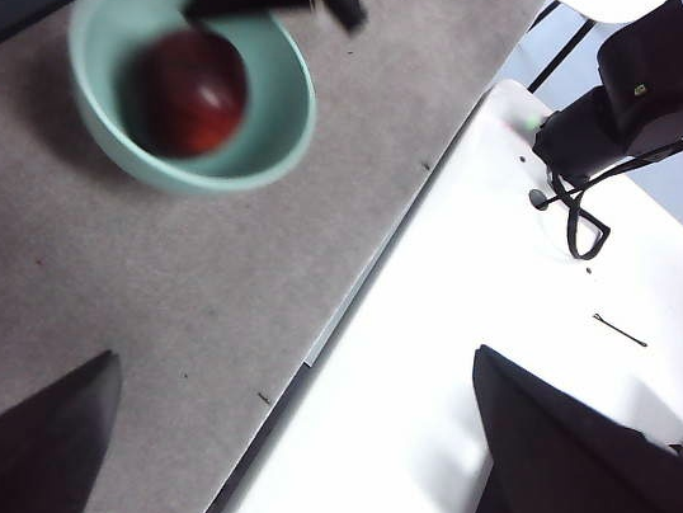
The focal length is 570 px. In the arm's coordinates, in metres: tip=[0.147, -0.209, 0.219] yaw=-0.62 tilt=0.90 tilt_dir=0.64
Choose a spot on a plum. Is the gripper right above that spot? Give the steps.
Plum: at (191, 92)
Spot straight below the gripper: (158, 458)
Gap right in the image ≈ -0.012 m (measured parallel to the ground, though from here the point appears right of the landing spot)
Gap up in the image ≈ 0.171 m
Image right, in the arm's axes = (cos(yaw), sin(yaw)) = (cos(-0.62), sin(-0.62)) = (0.814, -0.581)
Image up, in the arm's axes = (-sin(yaw), cos(yaw)) = (0.581, 0.814)
Move = gap right × image right + gap up × image up = -0.012 × (0.814, -0.581) + 0.171 × (0.581, 0.814) = (0.090, 0.146) m
Goal = tip + move = (0.147, -0.209) + (0.090, 0.146) = (0.237, -0.063) m
Length of the move = √(0.090² + 0.146²) = 0.172 m
Lined up (within 0.02 m)? 0.172 ≥ 0.02, so no
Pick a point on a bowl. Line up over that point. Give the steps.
Bowl: at (278, 136)
Spot straight below the gripper: (158, 458)
Gap right in the image ≈ 0.045 m
Gap up in the image ≈ 0.175 m
Image right, in the arm's axes = (cos(yaw), sin(yaw)) = (cos(-0.62), sin(-0.62)) = (0.814, -0.581)
Image up, in the arm's axes = (-sin(yaw), cos(yaw)) = (0.581, 0.814)
Move = gap right × image right + gap up × image up = 0.045 × (0.814, -0.581) + 0.175 × (0.581, 0.814) = (0.138, 0.116) m
Goal = tip + move = (0.147, -0.209) + (0.138, 0.116) = (0.285, -0.093) m
Length of the move = √(0.138² + 0.116²) = 0.180 m
Lined up to begin with (within 0.02 m)? 0.180 ≥ 0.02, so no
